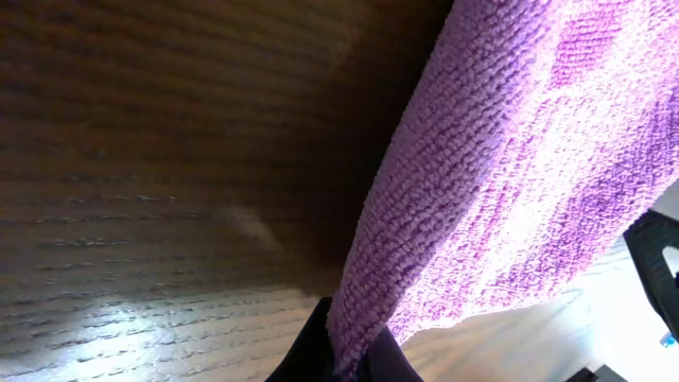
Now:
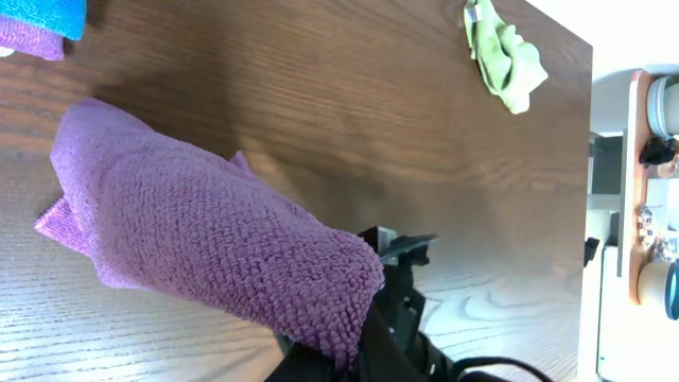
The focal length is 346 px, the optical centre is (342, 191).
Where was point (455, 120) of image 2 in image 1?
out of view
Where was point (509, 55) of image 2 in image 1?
out of view
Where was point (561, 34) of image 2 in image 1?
out of view
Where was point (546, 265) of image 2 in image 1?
out of view
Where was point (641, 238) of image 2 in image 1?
out of view
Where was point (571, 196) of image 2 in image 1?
out of view
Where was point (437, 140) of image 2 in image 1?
out of view
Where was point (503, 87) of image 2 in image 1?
out of view
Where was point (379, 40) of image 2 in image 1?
out of view
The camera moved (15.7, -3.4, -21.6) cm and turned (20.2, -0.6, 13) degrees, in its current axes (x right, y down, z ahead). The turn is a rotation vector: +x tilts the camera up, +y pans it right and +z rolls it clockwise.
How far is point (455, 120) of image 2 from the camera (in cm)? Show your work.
Match in image 1: out of view, so can't triangulate
Depth by eye ≈ 52.5 cm
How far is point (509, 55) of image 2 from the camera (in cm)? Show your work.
Match in image 1: out of view, so can't triangulate
Depth by eye ≈ 53.8 cm
